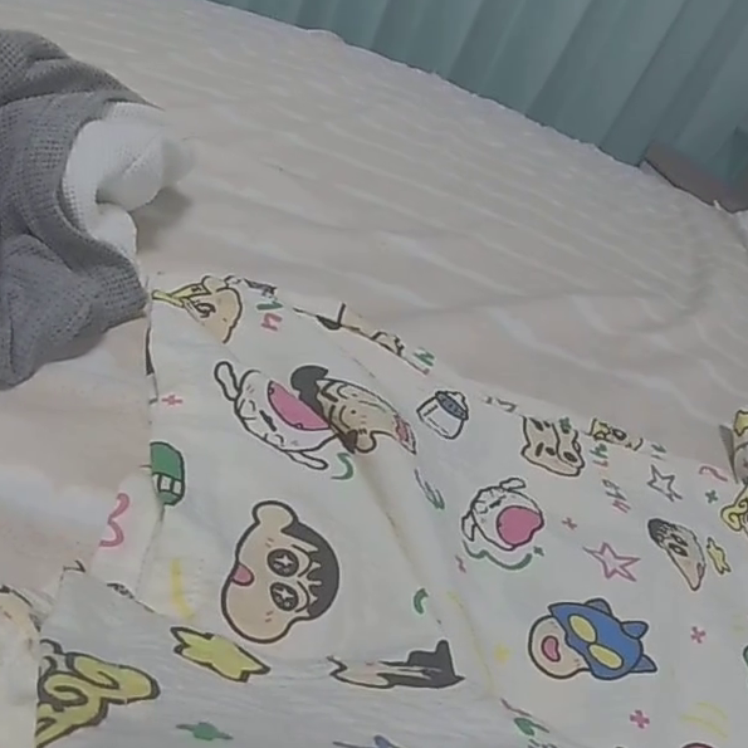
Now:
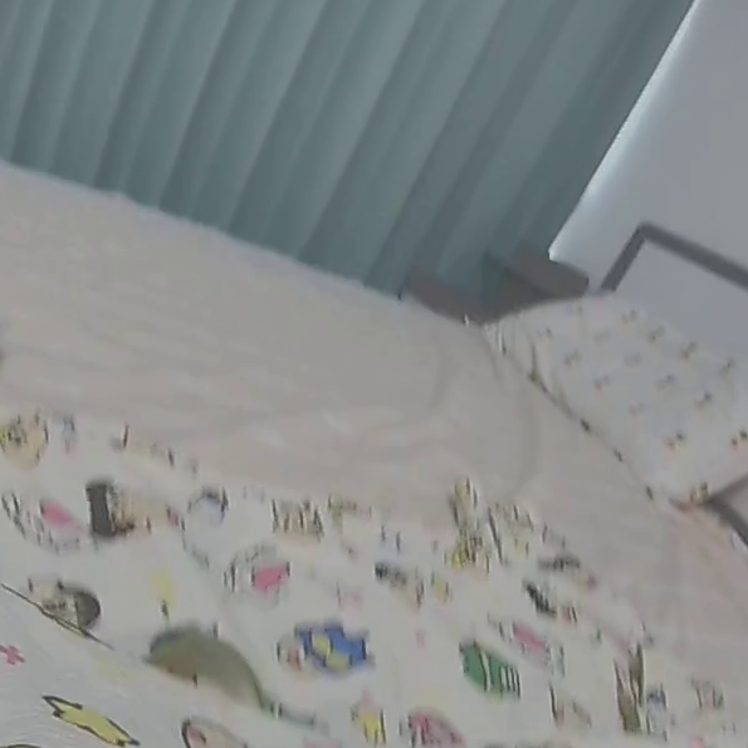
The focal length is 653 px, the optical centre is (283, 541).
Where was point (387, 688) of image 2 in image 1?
[657, 697]
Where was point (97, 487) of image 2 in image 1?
[308, 379]
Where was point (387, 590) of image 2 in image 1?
[662, 555]
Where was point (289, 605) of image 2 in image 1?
[543, 565]
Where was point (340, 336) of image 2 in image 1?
[583, 208]
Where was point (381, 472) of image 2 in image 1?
[646, 385]
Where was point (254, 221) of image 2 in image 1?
[476, 74]
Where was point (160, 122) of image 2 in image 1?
out of view
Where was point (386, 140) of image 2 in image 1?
out of view
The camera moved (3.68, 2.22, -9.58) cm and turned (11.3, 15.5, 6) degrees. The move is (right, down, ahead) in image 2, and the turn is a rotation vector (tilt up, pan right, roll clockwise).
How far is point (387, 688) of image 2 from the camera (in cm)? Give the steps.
Same point in image 1: (657, 697)
Lens distortion: too large to triangulate
Estimated depth ≈ 34.8 cm
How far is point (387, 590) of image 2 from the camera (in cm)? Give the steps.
Same point in image 1: (662, 555)
Lens distortion: too large to triangulate
Estimated depth ≈ 41.3 cm
